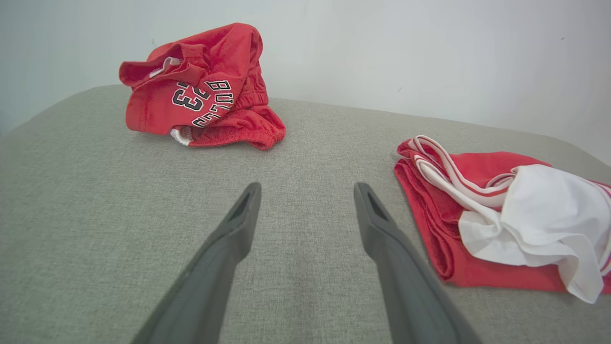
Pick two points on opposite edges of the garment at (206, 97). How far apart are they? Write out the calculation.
Real size ≈ 14.6 cm
Edge pixels: (126, 120), (264, 82)
Size in pixels = √((264 - 126)² + (120 - 82)²) = 143 px
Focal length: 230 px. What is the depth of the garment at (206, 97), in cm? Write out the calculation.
Distance = focal length × real size / size in pixels = 230 × 14.6 / 143 = 23.5 cm
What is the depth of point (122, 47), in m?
0.485
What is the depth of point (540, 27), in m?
0.503
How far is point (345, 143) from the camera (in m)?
0.287
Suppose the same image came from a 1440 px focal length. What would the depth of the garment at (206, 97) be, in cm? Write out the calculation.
Distance = focal length × real size / size in pixels = 1440 × 14.6 / 143 = 147.0 cm
